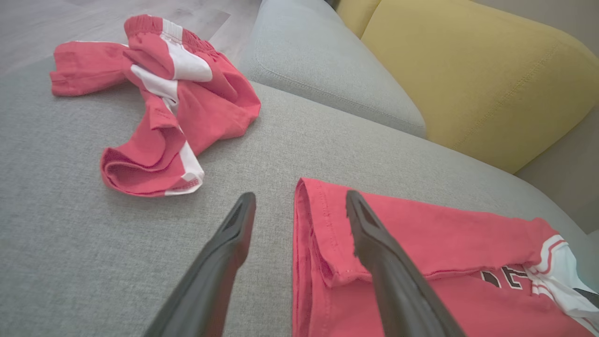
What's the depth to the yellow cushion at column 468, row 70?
64.1 centimetres.
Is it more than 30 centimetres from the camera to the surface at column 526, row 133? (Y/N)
Y.
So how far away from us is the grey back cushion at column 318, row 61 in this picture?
61.0 centimetres.
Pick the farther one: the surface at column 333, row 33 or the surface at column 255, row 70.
The surface at column 333, row 33.
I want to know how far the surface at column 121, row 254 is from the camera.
13.7 centimetres.
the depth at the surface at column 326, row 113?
37.7 centimetres.
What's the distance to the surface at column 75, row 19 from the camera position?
100.5 centimetres.
